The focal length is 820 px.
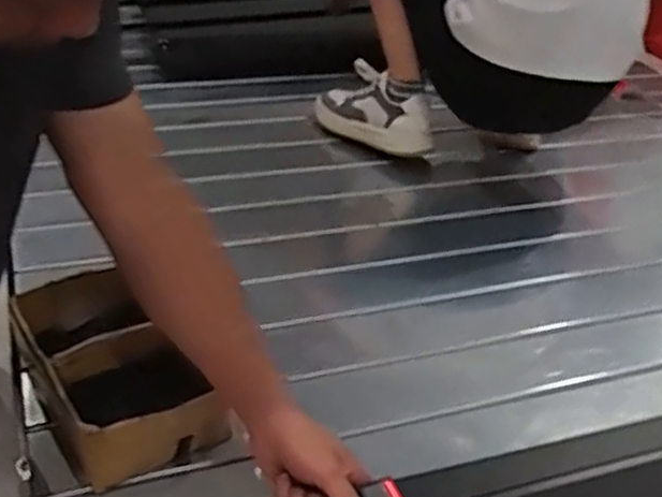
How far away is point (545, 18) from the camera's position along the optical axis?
52.36 inches

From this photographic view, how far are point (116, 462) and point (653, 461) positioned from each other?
539mm

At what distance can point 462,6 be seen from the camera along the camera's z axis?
1305mm

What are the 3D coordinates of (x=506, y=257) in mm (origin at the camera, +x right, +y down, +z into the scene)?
(278, 14, 1289)

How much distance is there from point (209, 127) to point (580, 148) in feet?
2.623

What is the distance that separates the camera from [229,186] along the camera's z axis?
143.6 centimetres

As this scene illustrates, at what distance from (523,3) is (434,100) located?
46.3 centimetres

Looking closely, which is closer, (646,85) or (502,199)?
(502,199)

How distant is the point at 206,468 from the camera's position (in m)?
0.869

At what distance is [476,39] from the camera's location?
4.436ft

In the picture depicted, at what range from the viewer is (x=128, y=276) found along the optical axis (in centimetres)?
101.0

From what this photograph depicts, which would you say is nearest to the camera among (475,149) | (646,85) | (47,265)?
(47,265)

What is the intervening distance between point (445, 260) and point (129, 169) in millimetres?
603

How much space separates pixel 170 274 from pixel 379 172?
1.906 feet

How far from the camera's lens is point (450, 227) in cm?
135.8

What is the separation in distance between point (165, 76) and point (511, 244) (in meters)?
0.868

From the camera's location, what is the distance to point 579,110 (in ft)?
4.861

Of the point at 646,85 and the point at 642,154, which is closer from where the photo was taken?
the point at 642,154

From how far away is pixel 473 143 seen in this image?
159.3cm

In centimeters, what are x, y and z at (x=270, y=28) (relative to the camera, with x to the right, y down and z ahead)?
(-14.4, -53.0, 197.6)

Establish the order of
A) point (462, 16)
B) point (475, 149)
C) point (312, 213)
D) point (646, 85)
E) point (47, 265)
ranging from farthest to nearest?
point (646, 85)
point (475, 149)
point (312, 213)
point (462, 16)
point (47, 265)

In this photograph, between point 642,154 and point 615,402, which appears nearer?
point 615,402

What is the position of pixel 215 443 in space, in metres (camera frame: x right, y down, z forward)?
(-0.127, 0.214, 0.902)
